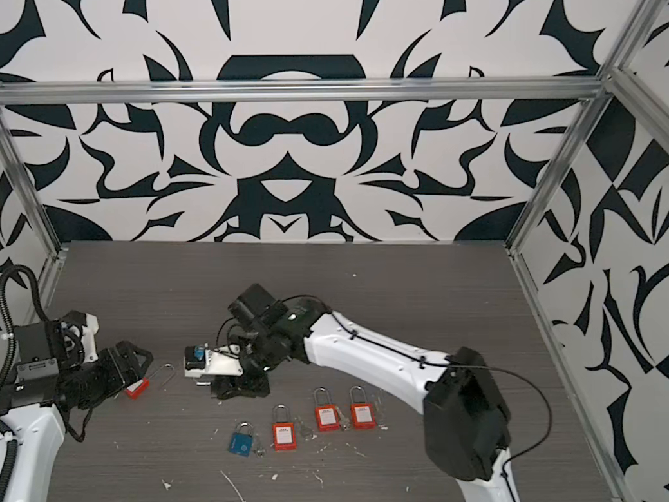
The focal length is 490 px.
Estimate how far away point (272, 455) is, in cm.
89.7
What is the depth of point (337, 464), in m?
0.89
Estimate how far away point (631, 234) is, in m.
0.89
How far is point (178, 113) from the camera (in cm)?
101.9
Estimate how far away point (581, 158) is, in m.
1.05
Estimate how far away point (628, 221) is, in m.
0.91
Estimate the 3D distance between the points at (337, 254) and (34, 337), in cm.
81.8
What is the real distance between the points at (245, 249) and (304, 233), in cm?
16.0
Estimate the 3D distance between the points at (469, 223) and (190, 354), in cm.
85.4
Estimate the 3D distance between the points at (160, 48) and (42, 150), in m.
0.37
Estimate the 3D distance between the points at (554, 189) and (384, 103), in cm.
46.2
